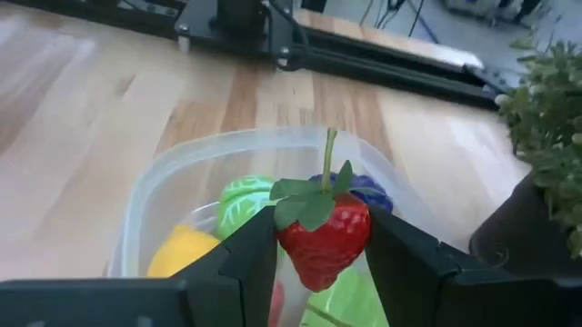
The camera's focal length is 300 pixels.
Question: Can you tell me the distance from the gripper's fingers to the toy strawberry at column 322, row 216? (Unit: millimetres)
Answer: 20

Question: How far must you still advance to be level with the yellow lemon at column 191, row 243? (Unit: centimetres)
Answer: 2.2

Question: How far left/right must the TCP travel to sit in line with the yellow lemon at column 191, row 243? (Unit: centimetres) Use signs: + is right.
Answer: -5.8

